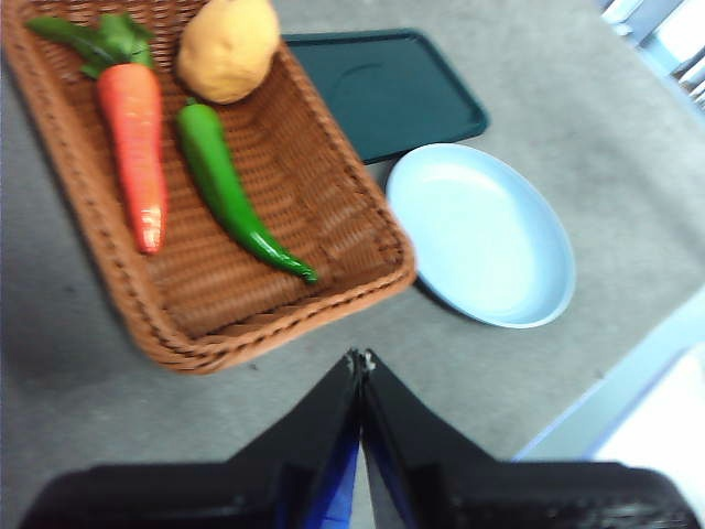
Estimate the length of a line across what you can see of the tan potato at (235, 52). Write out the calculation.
Actual size ≈ 7.3 cm
Endpoints: (179, 52), (277, 52)
Apparent size = 277 − 179 = 98 px
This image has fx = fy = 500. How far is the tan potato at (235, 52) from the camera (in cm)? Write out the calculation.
Distance = focal length × actual size / apparent size = 500 × 7.3 / 98 = 37.2 cm
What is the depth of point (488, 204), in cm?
52.1
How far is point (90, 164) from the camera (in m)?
0.31
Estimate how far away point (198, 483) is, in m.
0.05
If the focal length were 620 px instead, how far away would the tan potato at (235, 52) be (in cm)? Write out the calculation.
Distance = focal length × actual size / apparent size = 620 × 7.3 / 98 = 46.2 cm
